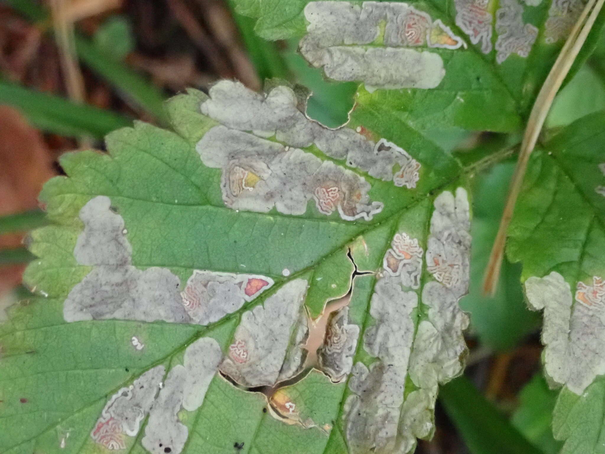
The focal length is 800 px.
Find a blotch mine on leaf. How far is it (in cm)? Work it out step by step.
Pixel: (441, 314)
Edges: (408, 449), (461, 187)
Size in pixels = sqrt((461 - 408)^2 + (449 - 187)^2) = 267 px
Physical size ≈ 2.2 cm
Distance = focal length * physical size / size in pixels = 800 * 2.2 / 267 = 6.6 cm
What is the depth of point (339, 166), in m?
0.067
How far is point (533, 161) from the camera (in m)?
0.070
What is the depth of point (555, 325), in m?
0.064
